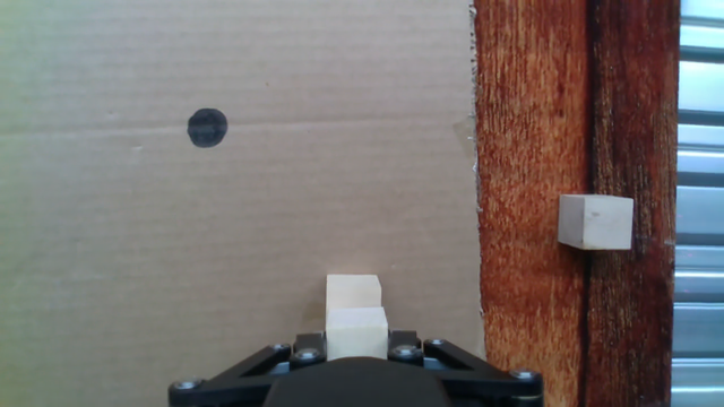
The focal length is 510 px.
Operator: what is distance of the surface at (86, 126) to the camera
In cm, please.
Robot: 27.9 centimeters
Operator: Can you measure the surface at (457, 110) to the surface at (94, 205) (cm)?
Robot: 21.3 centimeters
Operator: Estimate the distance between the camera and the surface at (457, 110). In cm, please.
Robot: 30.4 centimeters
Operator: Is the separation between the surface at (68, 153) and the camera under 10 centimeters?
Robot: no
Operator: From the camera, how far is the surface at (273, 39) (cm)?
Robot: 28.6 centimeters
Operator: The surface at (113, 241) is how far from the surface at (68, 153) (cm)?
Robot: 5.3 centimeters
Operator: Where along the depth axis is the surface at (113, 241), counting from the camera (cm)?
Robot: 28.6 centimeters
